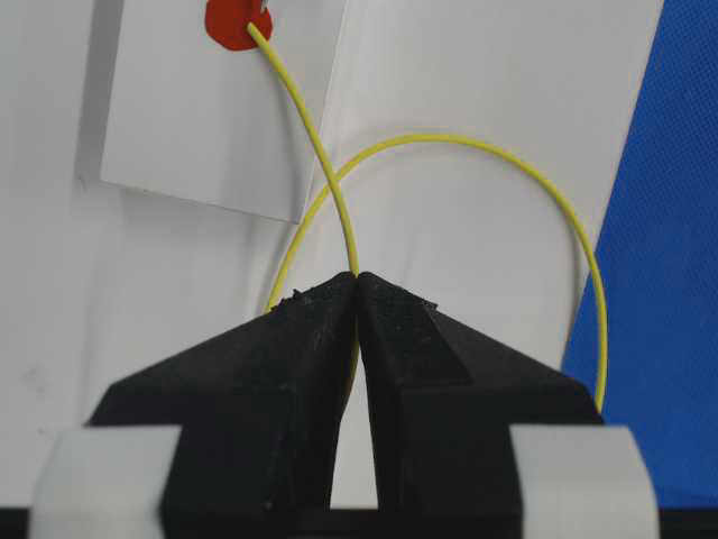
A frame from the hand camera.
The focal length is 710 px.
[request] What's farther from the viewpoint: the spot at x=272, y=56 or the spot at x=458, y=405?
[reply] Farther: the spot at x=272, y=56
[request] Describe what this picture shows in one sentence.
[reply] A black gripper closes around a thin yellow cable that loops across a white surface, with a white piece bearing a red spot at the top and a blue textured surface on the right.
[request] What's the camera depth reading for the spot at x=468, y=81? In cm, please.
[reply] It's roughly 20.3 centimeters from the lens.
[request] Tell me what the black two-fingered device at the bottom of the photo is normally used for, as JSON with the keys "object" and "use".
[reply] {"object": "gripper", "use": "grasping and holding objects"}
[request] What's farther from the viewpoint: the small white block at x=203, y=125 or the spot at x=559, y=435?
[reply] The more distant is the small white block at x=203, y=125.
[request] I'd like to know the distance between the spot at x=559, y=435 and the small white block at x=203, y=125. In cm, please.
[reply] 13.8 centimeters or so.
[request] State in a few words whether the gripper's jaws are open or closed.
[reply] Closed at the tips
